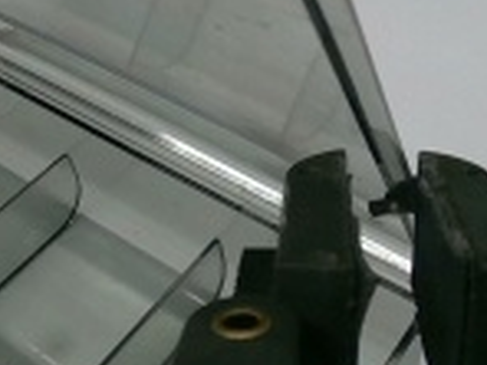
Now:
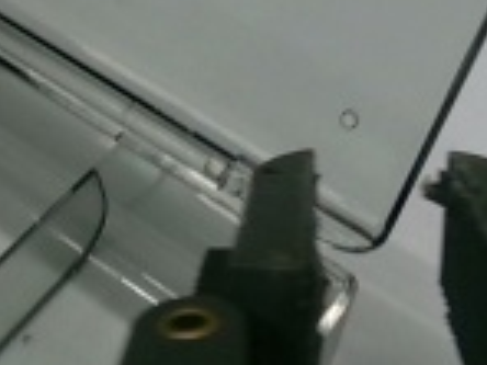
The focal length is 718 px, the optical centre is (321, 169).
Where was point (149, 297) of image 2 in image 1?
hidden
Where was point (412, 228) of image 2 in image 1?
hidden
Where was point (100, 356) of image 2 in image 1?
out of view
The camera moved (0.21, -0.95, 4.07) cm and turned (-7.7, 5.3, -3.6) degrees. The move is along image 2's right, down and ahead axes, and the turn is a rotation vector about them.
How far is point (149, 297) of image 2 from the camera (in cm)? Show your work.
Match in image 1: hidden, so can't triangulate
Depth ≈ 16.1 cm
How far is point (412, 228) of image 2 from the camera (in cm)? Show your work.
Match in image 1: hidden, so can't triangulate
Depth ≈ 17.6 cm
